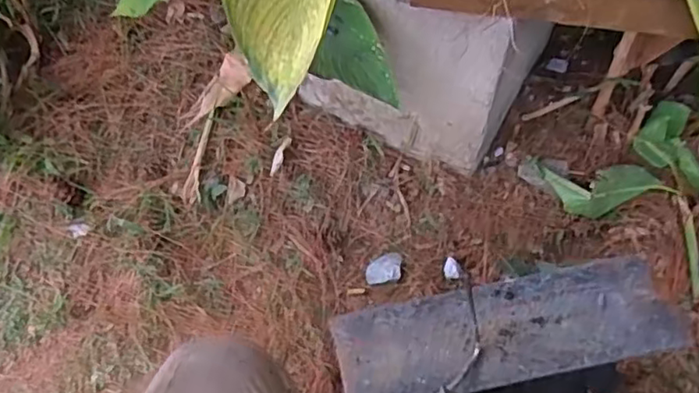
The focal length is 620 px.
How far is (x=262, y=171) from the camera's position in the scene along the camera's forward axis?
2.950 feet

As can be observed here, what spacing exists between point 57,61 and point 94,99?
0.12m

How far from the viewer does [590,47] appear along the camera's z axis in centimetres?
103.7

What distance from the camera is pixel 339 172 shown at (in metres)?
0.90

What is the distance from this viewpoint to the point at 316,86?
92.6 cm

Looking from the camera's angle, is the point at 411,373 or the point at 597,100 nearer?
the point at 411,373

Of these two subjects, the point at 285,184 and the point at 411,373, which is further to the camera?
the point at 285,184

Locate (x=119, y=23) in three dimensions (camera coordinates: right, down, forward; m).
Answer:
(-0.372, -0.281, 0.996)

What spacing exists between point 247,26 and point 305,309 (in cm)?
52.8

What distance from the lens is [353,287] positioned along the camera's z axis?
2.760ft

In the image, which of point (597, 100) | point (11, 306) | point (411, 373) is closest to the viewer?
point (411, 373)

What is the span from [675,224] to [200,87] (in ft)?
2.32

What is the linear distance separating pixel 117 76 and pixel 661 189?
0.82 m

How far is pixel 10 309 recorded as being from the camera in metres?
0.81

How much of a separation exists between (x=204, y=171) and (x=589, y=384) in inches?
22.85

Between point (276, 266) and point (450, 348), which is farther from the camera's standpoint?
point (276, 266)

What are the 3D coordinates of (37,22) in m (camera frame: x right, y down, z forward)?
(-0.504, -0.281, 0.988)

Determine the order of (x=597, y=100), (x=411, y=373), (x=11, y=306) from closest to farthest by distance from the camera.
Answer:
(x=411, y=373), (x=11, y=306), (x=597, y=100)

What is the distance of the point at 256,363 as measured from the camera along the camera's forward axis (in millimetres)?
583

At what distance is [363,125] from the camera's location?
92.6 centimetres

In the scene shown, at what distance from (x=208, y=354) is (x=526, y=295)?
0.32 m

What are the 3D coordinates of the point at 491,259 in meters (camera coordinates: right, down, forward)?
(0.192, 0.085, 0.849)

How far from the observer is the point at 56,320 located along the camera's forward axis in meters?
0.81
